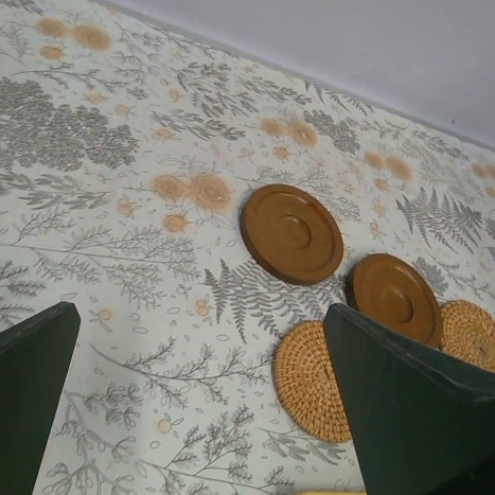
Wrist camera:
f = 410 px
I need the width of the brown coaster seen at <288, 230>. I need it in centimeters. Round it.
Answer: 11
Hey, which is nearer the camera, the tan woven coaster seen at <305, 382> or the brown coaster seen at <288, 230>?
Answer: tan woven coaster
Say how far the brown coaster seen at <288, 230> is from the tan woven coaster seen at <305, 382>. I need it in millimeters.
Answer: 144
